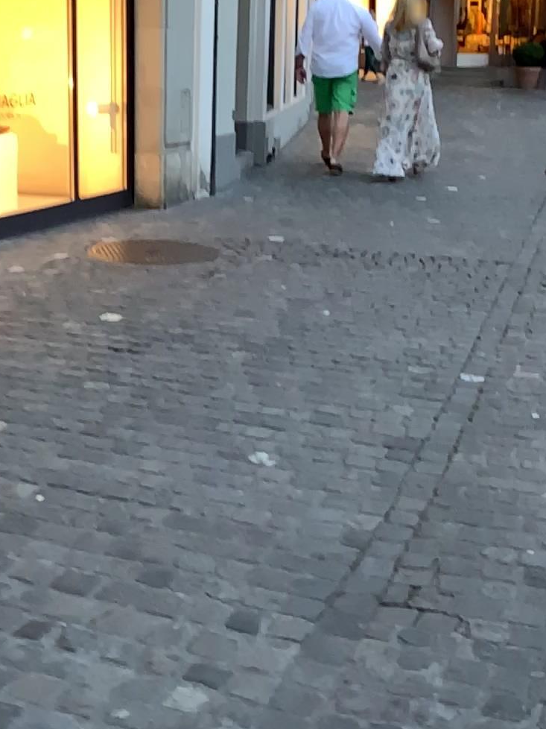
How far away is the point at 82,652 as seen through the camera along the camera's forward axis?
2.63m

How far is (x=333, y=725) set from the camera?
2.41 meters

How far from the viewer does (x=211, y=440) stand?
3.94 m

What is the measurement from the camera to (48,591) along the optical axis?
2882mm

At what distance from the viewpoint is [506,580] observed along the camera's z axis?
9.86 ft

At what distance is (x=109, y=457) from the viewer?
3745 millimetres

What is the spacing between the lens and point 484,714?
2442mm

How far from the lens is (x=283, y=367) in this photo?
4719 millimetres

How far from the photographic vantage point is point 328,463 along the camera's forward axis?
3.78 metres
